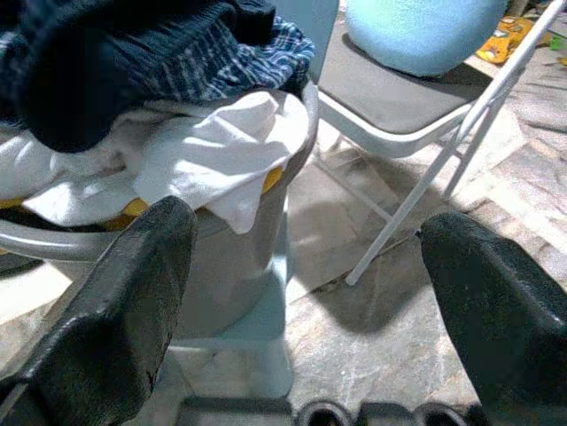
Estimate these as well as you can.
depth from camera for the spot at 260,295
Roughly 515 millimetres from the viewpoint.
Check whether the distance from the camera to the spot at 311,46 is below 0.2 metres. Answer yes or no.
No.
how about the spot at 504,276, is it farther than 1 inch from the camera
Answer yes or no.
Yes.
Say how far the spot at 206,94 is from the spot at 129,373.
I get 188 millimetres.
